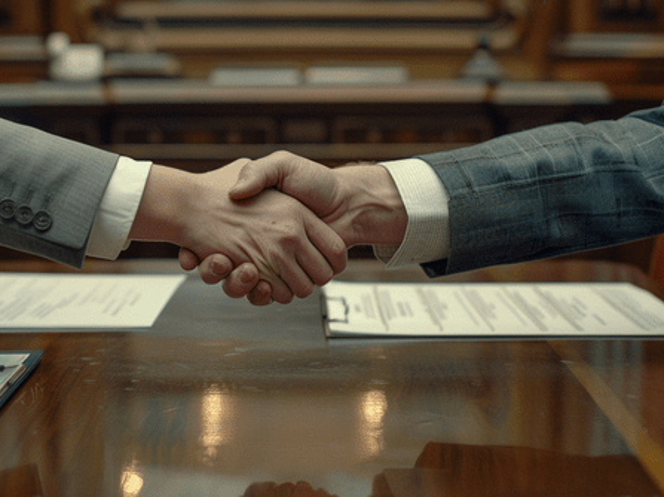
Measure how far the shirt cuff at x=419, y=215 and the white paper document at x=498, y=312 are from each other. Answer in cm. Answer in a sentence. That's roughly 10.2 cm.
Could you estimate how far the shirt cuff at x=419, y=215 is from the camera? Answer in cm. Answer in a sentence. The depth is 80.2 cm.
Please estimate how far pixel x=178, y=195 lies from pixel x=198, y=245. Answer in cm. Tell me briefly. Approximately 4.6 cm.
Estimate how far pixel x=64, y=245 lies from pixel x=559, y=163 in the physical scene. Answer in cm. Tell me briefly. Roughly 39.4 cm.
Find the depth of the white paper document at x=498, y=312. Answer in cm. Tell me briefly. Depth: 76.1 cm.
